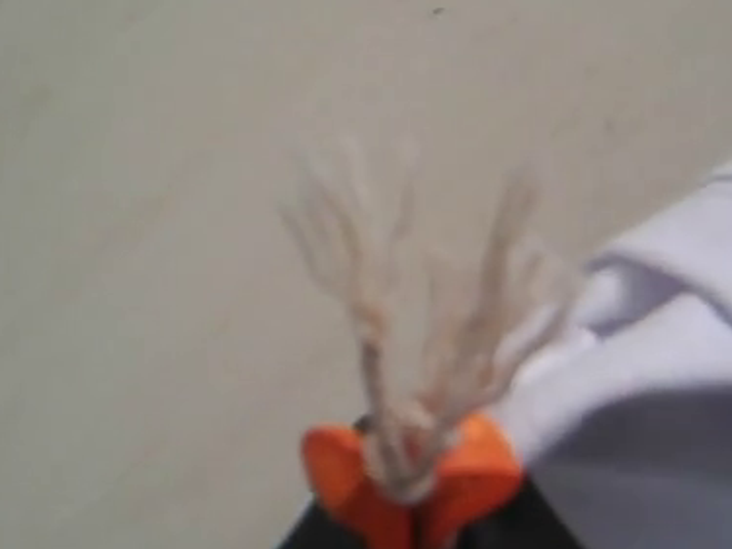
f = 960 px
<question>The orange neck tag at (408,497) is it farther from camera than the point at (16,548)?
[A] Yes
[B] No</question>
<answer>B</answer>
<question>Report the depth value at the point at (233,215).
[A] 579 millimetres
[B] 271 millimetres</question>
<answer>B</answer>
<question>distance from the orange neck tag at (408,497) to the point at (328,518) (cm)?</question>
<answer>0.9 centimetres</answer>
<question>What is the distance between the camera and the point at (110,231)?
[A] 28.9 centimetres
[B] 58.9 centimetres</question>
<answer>A</answer>
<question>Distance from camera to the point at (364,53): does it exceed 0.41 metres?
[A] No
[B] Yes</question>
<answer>A</answer>
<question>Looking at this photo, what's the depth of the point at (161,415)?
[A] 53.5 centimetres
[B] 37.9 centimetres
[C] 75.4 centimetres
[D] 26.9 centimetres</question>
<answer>D</answer>
